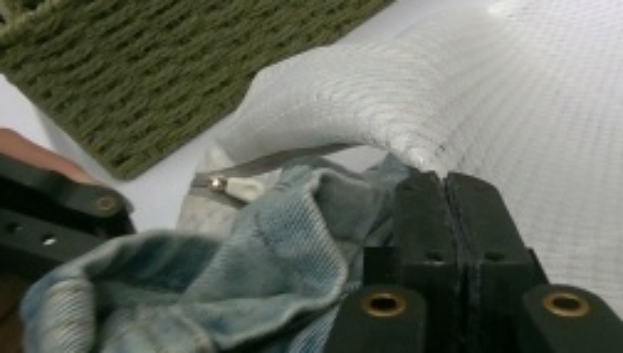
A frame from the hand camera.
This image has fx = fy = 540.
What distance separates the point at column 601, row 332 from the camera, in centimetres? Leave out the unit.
6.0

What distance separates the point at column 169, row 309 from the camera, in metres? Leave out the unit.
0.097

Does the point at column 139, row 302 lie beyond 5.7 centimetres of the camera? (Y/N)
Y

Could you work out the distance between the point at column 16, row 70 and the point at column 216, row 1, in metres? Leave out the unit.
0.112

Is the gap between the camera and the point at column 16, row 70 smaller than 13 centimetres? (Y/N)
N

